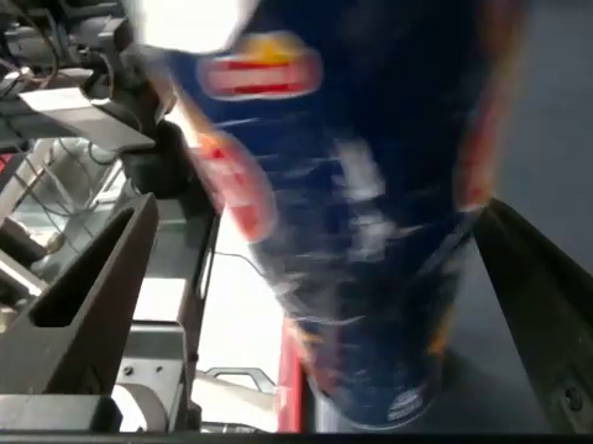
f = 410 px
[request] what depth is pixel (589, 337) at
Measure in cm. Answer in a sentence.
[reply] From the viewpoint of this photo, pixel (589, 337) is 7.6 cm away.
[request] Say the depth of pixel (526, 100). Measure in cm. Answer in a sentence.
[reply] Along the camera's viewing axis, pixel (526, 100) is 36.0 cm out.
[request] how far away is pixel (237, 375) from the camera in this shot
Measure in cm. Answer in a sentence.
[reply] Pixel (237, 375) has a depth from the camera of 102.1 cm.
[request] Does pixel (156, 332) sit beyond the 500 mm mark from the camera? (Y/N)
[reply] N
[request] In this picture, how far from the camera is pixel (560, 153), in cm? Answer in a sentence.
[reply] In camera coordinates, pixel (560, 153) has a depth of 31.1 cm.
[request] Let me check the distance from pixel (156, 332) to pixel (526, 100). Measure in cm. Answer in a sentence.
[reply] Pixel (156, 332) and pixel (526, 100) sit about 41.8 cm from each other.
